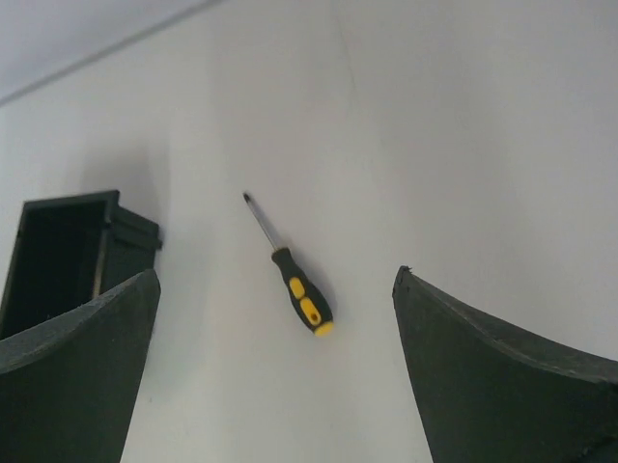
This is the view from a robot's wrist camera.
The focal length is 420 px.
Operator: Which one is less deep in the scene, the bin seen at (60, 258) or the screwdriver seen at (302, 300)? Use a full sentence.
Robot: In the comparison between the bin seen at (60, 258) and the screwdriver seen at (302, 300), the closer to the camera is the screwdriver.
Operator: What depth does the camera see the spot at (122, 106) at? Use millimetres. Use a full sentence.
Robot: The spot at (122, 106) lies at roughly 480 mm from the camera.
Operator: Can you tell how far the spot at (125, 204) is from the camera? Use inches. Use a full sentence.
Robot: The spot at (125, 204) has a depth from the camera of 17.4 in.
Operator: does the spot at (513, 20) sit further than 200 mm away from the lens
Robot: Yes.
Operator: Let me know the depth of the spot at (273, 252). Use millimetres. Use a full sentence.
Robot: In this image, the depth of the spot at (273, 252) is roughly 375 mm.
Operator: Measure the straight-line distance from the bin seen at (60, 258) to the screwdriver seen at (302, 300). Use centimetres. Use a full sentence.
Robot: Measured in 3D, the distance from the bin seen at (60, 258) to the screwdriver seen at (302, 300) is 26.0 cm.
